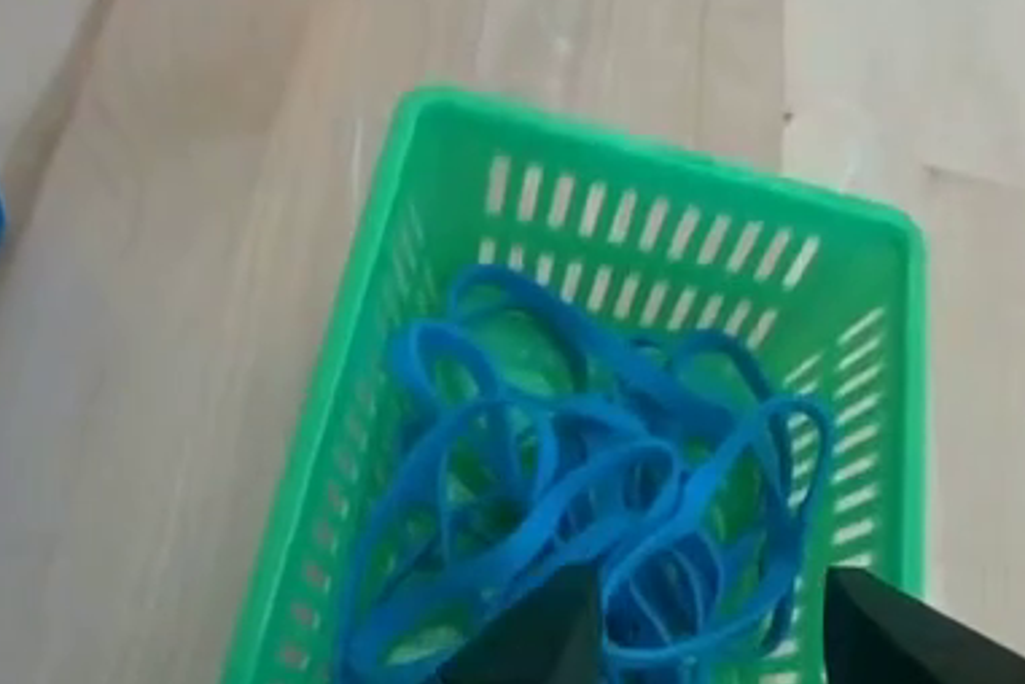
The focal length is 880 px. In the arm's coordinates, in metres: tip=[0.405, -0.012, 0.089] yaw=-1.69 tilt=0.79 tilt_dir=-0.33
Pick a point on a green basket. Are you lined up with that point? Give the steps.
Green basket: pixel (657, 192)
Going straight down, the gripper lands at: (628, 672)
Error right in the image ≈ 0.003 m
Error up in the image ≈ 0.098 m
Image right, in the arm's axes = (cos(yaw), sin(yaw)) = (cos(-1.69), sin(-1.69)) = (-0.119, -0.993)
Image up, in the arm's axes = (-sin(yaw), cos(yaw)) = (0.993, -0.119)
Move = error right · image right + error up · image up = 0.003 · (-0.119, -0.993) + 0.098 · (0.993, -0.119) = (0.097, -0.015) m
Target = tip + move = (0.405, -0.012) + (0.097, -0.015) = (0.502, -0.027) m
Length of the move = √(0.097² + (-0.015)²) = 0.098 m
Lined up (within 0.02 m)? 0.098 ≥ 0.02, so no
